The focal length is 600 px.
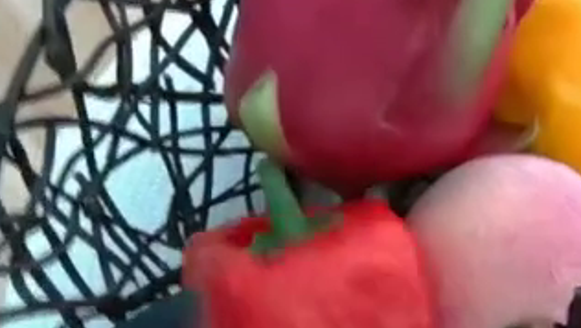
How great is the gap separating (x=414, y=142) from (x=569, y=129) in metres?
0.070

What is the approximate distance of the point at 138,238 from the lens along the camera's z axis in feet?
0.848

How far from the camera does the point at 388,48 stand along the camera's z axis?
0.138 meters

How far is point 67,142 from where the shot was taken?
286 mm

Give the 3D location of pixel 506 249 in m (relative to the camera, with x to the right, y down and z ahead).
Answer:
(0.055, 0.022, 0.148)

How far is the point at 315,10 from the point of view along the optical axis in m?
0.141

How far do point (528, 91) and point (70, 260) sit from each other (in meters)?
0.196

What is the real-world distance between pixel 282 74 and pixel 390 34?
0.028m

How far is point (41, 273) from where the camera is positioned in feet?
0.854

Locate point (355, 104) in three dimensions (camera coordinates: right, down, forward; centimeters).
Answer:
(1.6, -1.4, 14.5)

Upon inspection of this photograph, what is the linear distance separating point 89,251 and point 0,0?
161 millimetres

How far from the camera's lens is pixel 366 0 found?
0.446ft

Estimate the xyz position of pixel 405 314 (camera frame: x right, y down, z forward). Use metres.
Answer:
(0.026, 0.033, 0.130)

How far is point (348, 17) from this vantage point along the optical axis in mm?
139

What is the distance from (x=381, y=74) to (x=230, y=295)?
0.200 ft

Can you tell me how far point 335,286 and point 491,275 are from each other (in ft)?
0.154

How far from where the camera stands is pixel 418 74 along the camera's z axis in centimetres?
14.0

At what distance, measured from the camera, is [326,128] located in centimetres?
14.9
